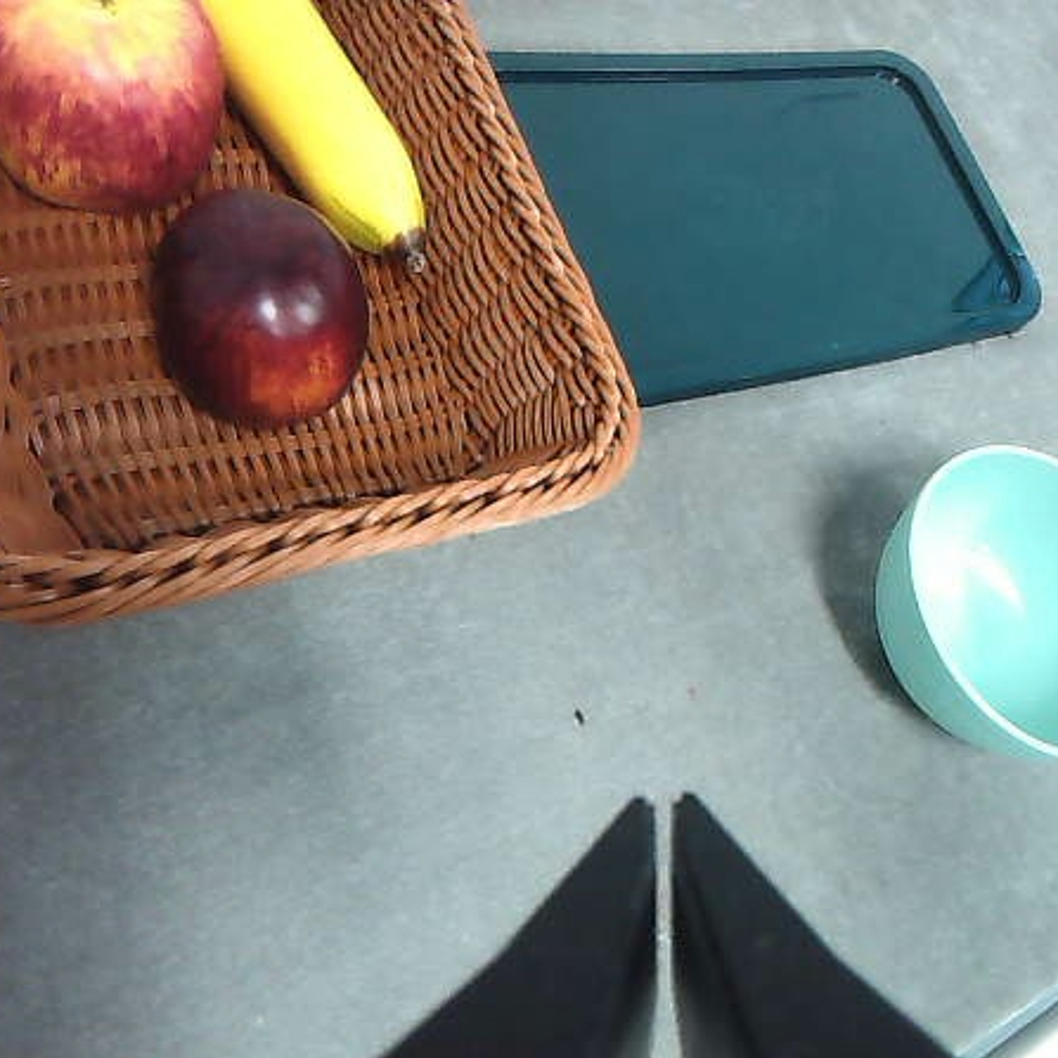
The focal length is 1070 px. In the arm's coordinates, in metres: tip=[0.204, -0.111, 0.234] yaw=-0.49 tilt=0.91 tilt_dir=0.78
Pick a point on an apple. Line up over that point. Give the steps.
Apple: at (91, 98)
Going straight down, the gripper lands at: (397, 1021)
Error right in the picture ≈ -0.121 m
Error up in the picture ≈ 0.222 m
Picture right, in the arm's axes = (cos(yaw), sin(yaw)) = (cos(-0.49), sin(-0.49)) = (0.882, -0.471)
Picture up, in the arm's axes = (-sin(yaw), cos(yaw)) = (0.471, 0.882)
Move = error right × picture right + error up × picture up = -0.121 × (0.882, -0.471) + 0.222 × (0.471, 0.882) = (-0.002, 0.253) m
New position = tip + move = (0.204, -0.111) + (-0.002, 0.253) = (0.202, 0.142) m
Length of the move = √((-0.002)² + 0.253²) = 0.253 m
Already lined up (within 0.02 m)? 0.253 ≥ 0.02, so no
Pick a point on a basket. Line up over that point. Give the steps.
Basket: at (510, 472)
Going straight down, the gripper lands at: (397, 1021)
Error right in the picture ≈ 0.005 m
Error up in the picture ≈ 0.141 m
Picture right, in the arm's axes = (cos(yaw), sin(yaw)) = (cos(-0.49), sin(-0.49)) = (0.882, -0.471)
Picture up, in the arm's axes = (-sin(yaw), cos(yaw)) = (0.471, 0.882)
Move = error right × picture right + error up × picture up = 0.005 × (0.882, -0.471) + 0.141 × (0.471, 0.882) = (0.071, 0.122) m
New position = tip + move = (0.204, -0.111) + (0.071, 0.122) = (0.275, 0.011) m
Length of the move = √(0.071² + 0.122²) = 0.141 m
Already lined up (within 0.02 m)? 0.141 ≥ 0.02, so no
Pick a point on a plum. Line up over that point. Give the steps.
Plum: at (261, 308)
Going straight down, the gripper lands at: (397, 1021)
Error right in the picture ≈ -0.068 m
Error up in the picture ≈ 0.169 m
Picture right, in the arm's axes = (cos(yaw), sin(yaw)) = (cos(-0.49), sin(-0.49)) = (0.882, -0.471)
Picture up, in the arm's axes = (-sin(yaw), cos(yaw)) = (0.471, 0.882)
Move = error right × picture right + error up × picture up = -0.068 × (0.882, -0.471) + 0.169 × (0.471, 0.882) = (0.020, 0.181) m
New position = tip + move = (0.204, -0.111) + (0.020, 0.181) = (0.224, 0.070) m
Length of the move = √(0.020² + 0.181²) = 0.182 m
Already lined up (within 0.02 m)? 0.182 ≥ 0.02, so no
